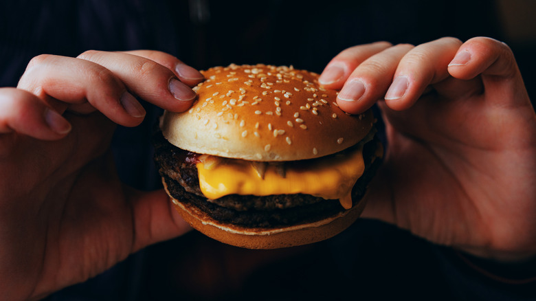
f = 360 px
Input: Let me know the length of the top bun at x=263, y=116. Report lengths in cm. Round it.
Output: 10
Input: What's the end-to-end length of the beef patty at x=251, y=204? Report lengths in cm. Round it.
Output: 10
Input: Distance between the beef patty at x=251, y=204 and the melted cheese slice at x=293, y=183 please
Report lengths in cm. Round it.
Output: 2
